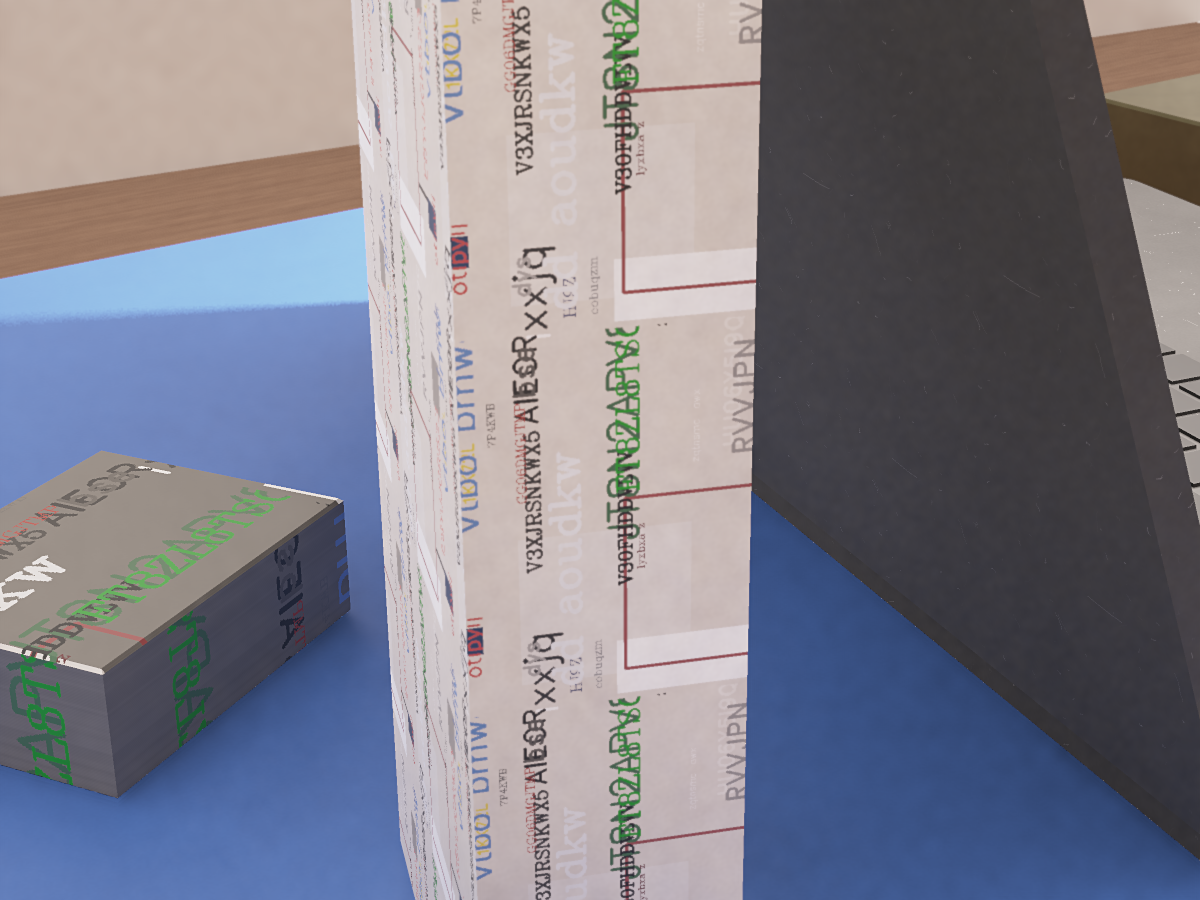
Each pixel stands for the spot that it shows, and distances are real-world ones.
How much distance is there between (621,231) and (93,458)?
0.859ft

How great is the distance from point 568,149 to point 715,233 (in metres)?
0.021

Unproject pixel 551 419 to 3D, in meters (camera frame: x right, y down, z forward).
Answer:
(-0.006, -0.004, 0.249)

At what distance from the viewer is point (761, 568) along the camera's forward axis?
18.93 inches

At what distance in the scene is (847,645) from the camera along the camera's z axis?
44.6 centimetres

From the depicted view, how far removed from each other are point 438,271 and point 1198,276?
1.449 ft

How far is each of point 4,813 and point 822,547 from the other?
0.199m

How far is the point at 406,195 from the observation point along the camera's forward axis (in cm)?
27.3

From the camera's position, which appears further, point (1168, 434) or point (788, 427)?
point (788, 427)

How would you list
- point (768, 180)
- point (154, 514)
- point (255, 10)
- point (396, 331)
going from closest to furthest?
point (396, 331) < point (768, 180) < point (154, 514) < point (255, 10)

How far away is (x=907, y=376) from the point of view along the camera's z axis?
1.260 ft

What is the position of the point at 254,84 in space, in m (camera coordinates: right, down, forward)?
(-0.723, -0.765, 4.234)

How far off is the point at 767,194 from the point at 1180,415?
0.181 m

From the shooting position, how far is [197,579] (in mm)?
415

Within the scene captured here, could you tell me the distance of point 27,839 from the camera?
381 millimetres

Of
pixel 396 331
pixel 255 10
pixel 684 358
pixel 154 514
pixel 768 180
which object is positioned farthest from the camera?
pixel 255 10

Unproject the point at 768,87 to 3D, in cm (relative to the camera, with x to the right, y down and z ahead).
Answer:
(3.1, -6.7, 37.6)

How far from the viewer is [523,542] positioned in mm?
255

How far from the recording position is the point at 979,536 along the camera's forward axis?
15.41 inches

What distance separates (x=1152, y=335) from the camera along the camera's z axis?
0.305 m

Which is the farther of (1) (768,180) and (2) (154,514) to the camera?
(2) (154,514)

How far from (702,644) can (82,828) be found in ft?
0.552

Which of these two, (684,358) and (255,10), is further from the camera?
(255,10)
